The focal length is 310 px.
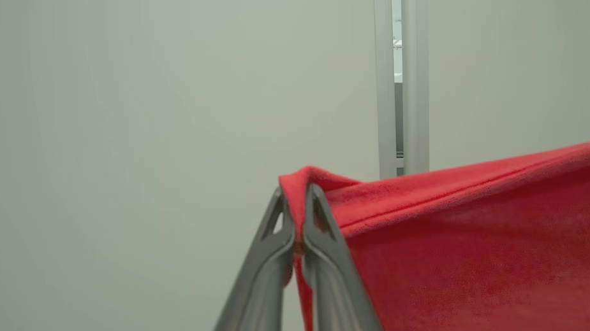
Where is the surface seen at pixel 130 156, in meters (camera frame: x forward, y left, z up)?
(0.428, 0.227, 0.013)

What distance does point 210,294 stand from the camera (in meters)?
0.464

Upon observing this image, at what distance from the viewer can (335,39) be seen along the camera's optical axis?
0.448 meters

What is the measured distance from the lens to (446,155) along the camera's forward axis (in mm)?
467

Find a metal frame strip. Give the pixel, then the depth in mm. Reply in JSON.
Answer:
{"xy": [416, 69], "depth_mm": 453}

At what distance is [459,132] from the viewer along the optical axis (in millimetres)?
466

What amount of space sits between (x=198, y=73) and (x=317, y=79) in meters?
0.168

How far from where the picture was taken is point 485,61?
18.54 inches

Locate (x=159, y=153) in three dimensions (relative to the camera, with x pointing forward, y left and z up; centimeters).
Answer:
(43.4, 18.8, 1.8)

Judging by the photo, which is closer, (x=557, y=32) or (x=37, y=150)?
(x=37, y=150)

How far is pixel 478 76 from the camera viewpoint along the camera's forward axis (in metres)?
0.470

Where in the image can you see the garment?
(516, 265)

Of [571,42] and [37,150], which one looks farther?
[571,42]

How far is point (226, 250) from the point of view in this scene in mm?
461

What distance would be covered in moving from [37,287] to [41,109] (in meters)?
0.257

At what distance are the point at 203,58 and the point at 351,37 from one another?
210 mm

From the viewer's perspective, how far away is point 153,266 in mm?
447

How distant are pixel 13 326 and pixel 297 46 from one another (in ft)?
1.946
